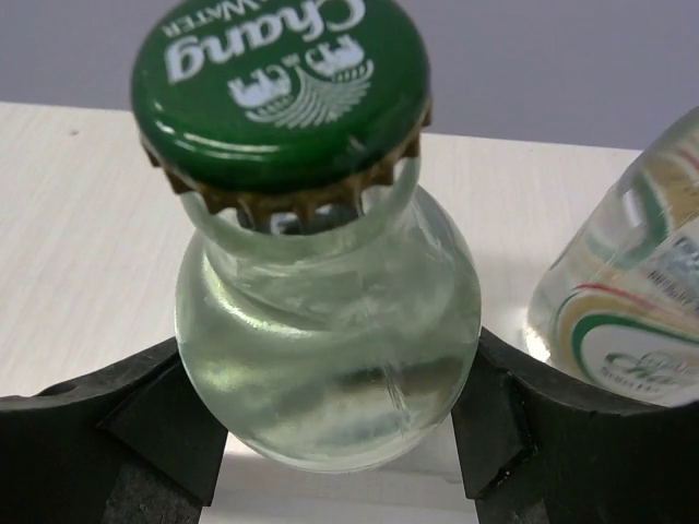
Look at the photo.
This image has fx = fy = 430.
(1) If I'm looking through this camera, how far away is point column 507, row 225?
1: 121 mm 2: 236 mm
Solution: 2
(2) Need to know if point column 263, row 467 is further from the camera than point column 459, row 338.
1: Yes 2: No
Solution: 1
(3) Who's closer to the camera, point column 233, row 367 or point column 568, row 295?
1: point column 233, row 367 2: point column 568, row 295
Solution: 1
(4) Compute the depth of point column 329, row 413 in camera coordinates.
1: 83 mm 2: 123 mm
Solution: 1
